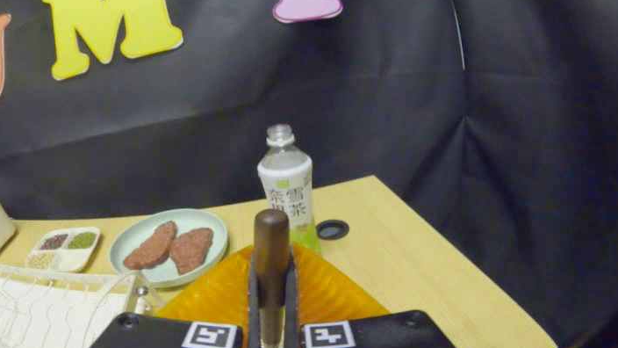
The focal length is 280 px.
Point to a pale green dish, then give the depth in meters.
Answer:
(142,229), 0.430 meters

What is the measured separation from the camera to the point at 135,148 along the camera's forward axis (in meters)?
0.529

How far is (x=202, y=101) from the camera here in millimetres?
530

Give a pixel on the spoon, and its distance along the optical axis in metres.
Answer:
[271, 256], 0.102 metres

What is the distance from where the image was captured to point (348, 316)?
0.081 meters

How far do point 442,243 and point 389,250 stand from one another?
8.3cm

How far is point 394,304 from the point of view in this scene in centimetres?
28.3

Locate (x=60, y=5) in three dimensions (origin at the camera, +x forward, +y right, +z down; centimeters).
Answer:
(32.7, -56.1, -41.8)

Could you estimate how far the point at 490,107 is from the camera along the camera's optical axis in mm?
594

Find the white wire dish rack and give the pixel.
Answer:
(28,313)

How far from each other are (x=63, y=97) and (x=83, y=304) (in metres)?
0.509

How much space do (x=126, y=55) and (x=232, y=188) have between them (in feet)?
1.354

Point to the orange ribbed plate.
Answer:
[331,295]

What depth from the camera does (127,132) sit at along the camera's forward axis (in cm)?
51.0

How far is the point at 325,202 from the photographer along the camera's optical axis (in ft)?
1.767

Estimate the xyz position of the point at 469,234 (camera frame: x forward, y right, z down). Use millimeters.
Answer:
(767, 506, 234)

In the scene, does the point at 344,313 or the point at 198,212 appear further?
the point at 198,212

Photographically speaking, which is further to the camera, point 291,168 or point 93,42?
point 93,42

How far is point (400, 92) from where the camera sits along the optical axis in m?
0.628

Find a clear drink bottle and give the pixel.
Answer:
[286,185]

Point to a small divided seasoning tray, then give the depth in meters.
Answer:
(65, 247), 0.364 meters

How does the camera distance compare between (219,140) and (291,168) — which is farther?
(219,140)

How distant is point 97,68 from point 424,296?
0.737 m
